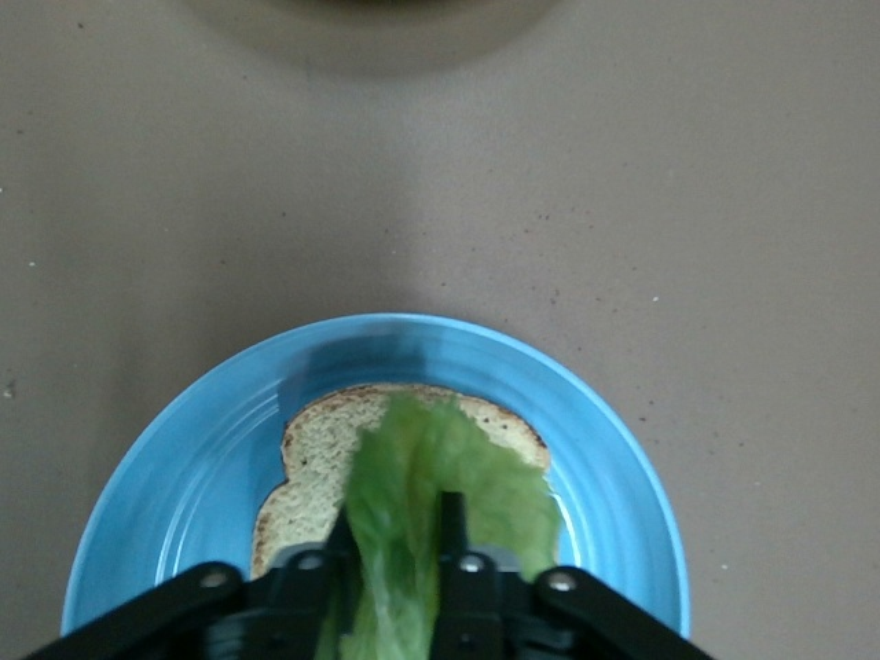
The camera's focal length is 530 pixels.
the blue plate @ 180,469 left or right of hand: Left
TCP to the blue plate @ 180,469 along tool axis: 0.008 meters
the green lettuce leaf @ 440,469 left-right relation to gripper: Right
